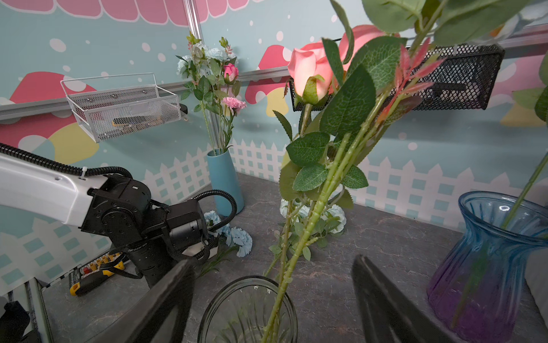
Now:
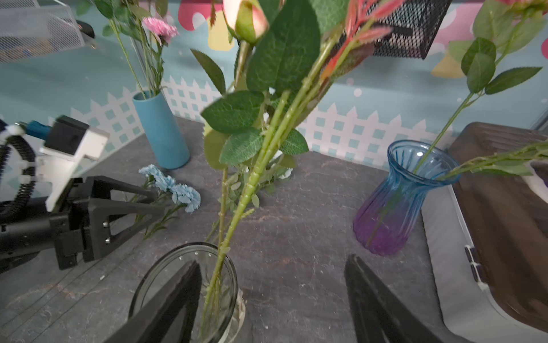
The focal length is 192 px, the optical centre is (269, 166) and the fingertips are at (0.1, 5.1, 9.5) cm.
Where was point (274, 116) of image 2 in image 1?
[337, 154]
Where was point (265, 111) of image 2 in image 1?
[326, 153]
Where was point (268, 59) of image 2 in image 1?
[337, 109]
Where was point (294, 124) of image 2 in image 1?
[354, 161]
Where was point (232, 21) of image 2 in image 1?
[301, 91]
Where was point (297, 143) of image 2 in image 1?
[357, 177]
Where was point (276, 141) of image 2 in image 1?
[339, 174]
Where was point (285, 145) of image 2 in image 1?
[346, 179]
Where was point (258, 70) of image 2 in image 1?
[328, 117]
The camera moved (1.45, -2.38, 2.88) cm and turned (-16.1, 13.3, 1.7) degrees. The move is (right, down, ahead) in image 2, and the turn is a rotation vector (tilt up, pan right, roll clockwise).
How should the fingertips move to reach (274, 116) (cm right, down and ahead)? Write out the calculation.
In image 1: (337, 154)
Lens distortion: small, but non-square pixels can throw off triangulation
Depth: about 12.3 cm
Right of the camera: about 0.3 cm
Down from the camera: about -3.0 cm
From the fingertips = (right, down, depth) - fingertips = (0.3, -3.0, 12.3) - (0.1, 5.1, 9.5) = (0.2, -8.1, 2.8) cm
Between the fingers? no
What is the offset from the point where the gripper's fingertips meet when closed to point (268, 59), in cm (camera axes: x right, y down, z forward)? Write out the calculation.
In image 1: (337, 109)
Lens distortion: small
With the camera's turn undone = (337, 109) rotated by (16.1, -13.3, -1.7) degrees = (293, 47)
Disparity in x = 293 - 268 = 25 px
Pixels from centre = 293 - 269 = 24 px
Depth = (focal length * move right - pixels from centre * move ahead) / disparity = (192 * 1.45 - 24 * 2.88) / 25 = (278.4 - 69.12) / 25 = 209.28 / 25 = 8.4 cm
Right of the camera: about 0.0 cm
Down from the camera: about -4.3 cm
From the fingertips = (right, down, depth) - fingertips = (0.0, -4.3, 8.4) - (0.1, 5.1, 9.5) = (-0.1, -9.4, -1.1) cm
Between the fingers? no
